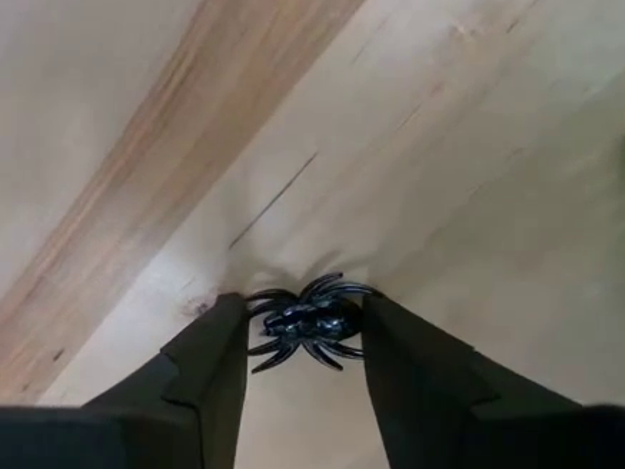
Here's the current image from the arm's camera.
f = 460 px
* **Distance (the small black plastic spider at (x=303, y=322), the point at (x=332, y=107)):** 4.8cm.
* **nearer the camera, the wooden tabletop at (x=62, y=147) or the small black plastic spider at (x=303, y=322):** The wooden tabletop.
* **the point at (x=212, y=95) to the wooden tabletop at (x=62, y=147) straight line:** 2.9cm.
* **depth to the point at (x=366, y=355):** 9.9cm.
* **the point at (x=353, y=265)-the point at (x=452, y=7) closer to camera:** The point at (x=452, y=7).
* **the point at (x=366, y=355) ↔ the point at (x=452, y=7) distance:** 6.7cm.
* **the point at (x=404, y=446) range from camera:** 8.2cm.
